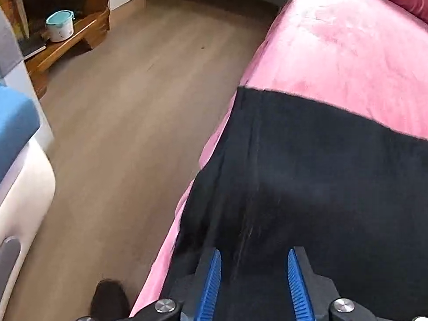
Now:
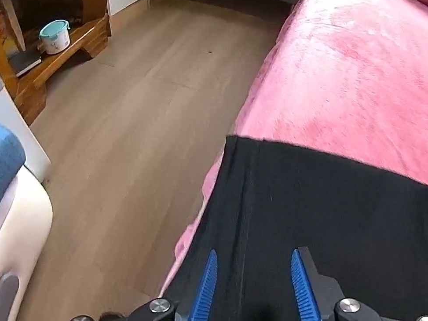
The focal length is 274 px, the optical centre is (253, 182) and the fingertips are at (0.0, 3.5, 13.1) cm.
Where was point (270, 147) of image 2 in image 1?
[270, 95]
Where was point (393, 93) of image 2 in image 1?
[365, 69]
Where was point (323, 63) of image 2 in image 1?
[308, 44]
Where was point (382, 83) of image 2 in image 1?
[355, 62]
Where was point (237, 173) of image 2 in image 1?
[246, 115]
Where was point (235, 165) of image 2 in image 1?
[245, 109]
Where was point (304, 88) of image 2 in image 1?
[295, 60]
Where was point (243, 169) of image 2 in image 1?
[251, 111]
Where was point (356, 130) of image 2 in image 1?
[334, 90]
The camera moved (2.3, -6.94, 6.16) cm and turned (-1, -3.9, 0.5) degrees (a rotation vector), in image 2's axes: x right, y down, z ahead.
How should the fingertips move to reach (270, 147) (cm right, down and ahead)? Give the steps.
In image 1: (270, 95)
Lens distortion: too large to triangulate
Depth ≈ 19.7 cm
Right of the camera = (x − centre x) × depth / focal length = (270 − 253) × 19.7 / 274 = 1.2 cm
Down from the camera = (y − centre y) × depth / focal length = (147 − 182) × 19.7 / 274 = -2.5 cm
From the fingertips = (right, down, depth) − fingertips = (1.2, -2.5, 19.7) − (0.0, 3.5, 13.1) = (1.2, -6.0, 6.6) cm
Is that point where the fingertips would close? no
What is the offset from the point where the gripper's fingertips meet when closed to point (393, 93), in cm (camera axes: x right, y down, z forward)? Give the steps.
In image 1: (365, 69)
Lens distortion: too large to triangulate
Depth ≈ 26.7 cm
Right of the camera ≈ 15.7 cm
Down from the camera ≈ -10.0 cm
From the fingertips = (right, down, depth) − fingertips = (15.7, -10.0, 26.7) − (0.0, 3.5, 13.1) = (15.7, -13.5, 13.6) cm
Is that point where the fingertips would close? no
